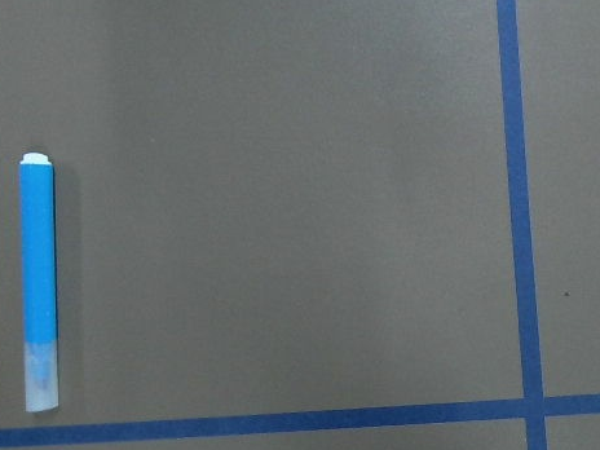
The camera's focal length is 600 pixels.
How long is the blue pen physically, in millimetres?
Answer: around 134 mm
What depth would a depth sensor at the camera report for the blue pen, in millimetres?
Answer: around 310 mm
